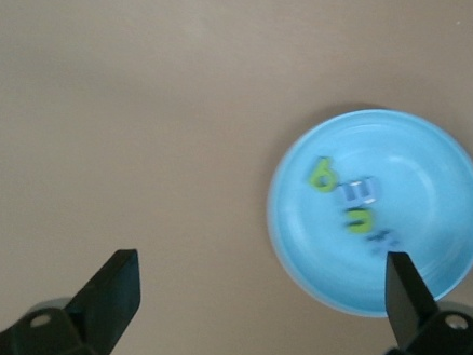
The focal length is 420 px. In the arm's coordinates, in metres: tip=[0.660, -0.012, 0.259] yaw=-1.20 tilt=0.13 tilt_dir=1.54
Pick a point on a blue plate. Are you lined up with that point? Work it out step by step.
Blue plate: at (375, 182)
Spot straight below the gripper: (308, 169)
Gap right in the image ≈ 0.065 m
Gap up in the image ≈ -0.015 m
Image right, in the arm's axes = (cos(yaw), sin(yaw)) = (cos(-1.20), sin(-1.20)) = (0.362, -0.932)
Image up, in the arm's axes = (-sin(yaw), cos(yaw)) = (0.932, 0.362)
Move = gap right × image right + gap up × image up = 0.065 × (0.362, -0.932) + (-0.015) × (0.932, 0.362) = (0.010, -0.066) m
New position = tip + move = (0.660, -0.012) + (0.010, -0.066) = (0.670, -0.078) m
Length of the move = √(0.010² + (-0.066)²) = 0.067 m
Lined up (within 0.02 m)? 0.067 ≥ 0.02, so no
